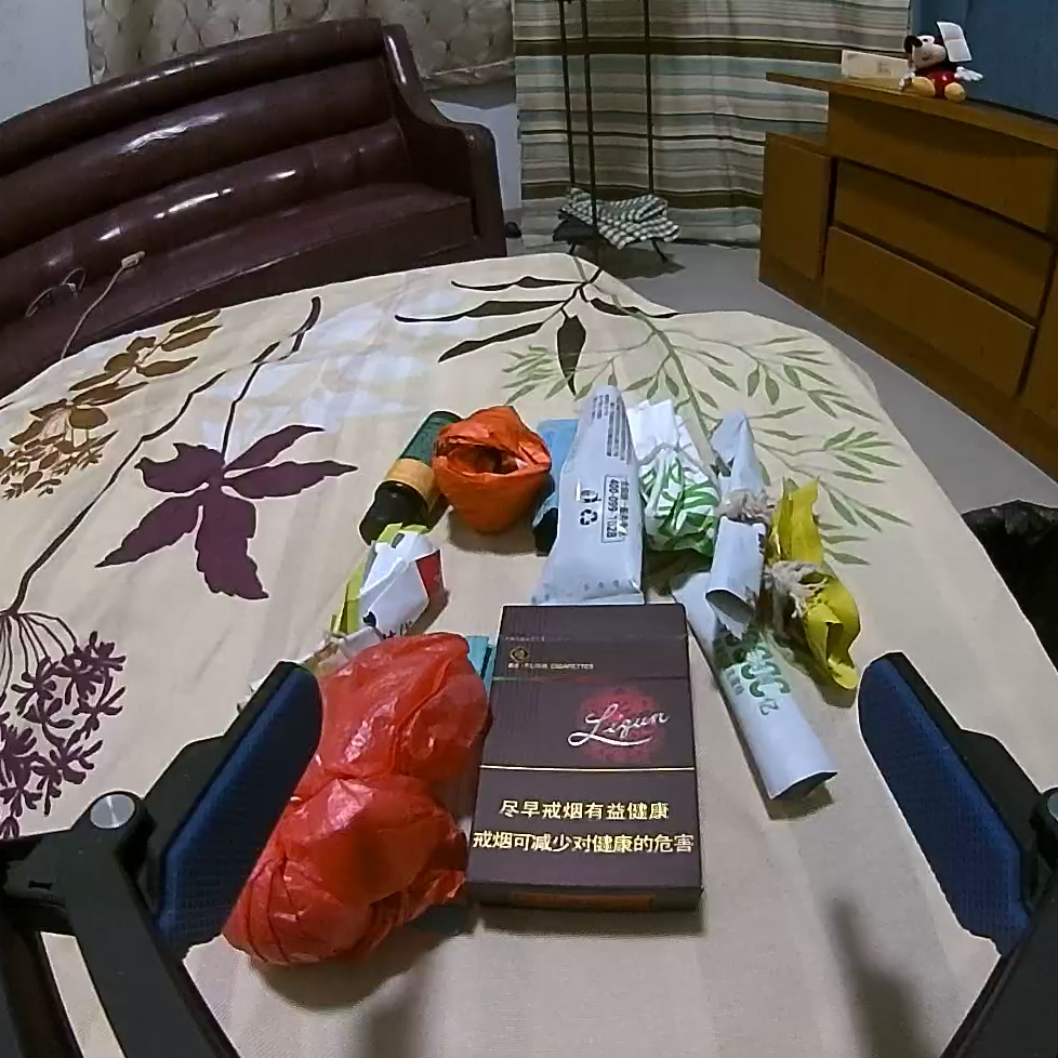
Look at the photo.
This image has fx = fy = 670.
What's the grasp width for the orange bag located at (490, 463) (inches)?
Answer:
Something like 1.6 in.
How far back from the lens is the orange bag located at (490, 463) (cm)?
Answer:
The camera is 24.6 cm from the orange bag located at (490, 463).
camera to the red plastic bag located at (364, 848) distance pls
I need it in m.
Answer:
That's 0.119 m.
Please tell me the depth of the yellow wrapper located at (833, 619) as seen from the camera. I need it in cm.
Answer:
Roughly 18.1 cm from the viewpoint.
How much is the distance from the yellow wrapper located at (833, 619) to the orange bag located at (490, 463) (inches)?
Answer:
It's about 5.3 in.
